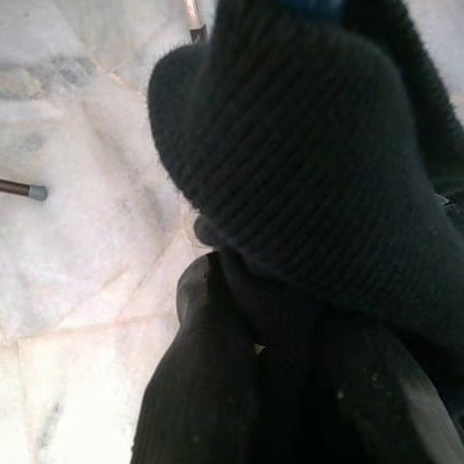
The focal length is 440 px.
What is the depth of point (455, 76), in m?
0.613
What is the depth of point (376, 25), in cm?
5.9
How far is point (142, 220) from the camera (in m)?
0.727
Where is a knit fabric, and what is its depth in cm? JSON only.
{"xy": [304, 133], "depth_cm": 5.5}
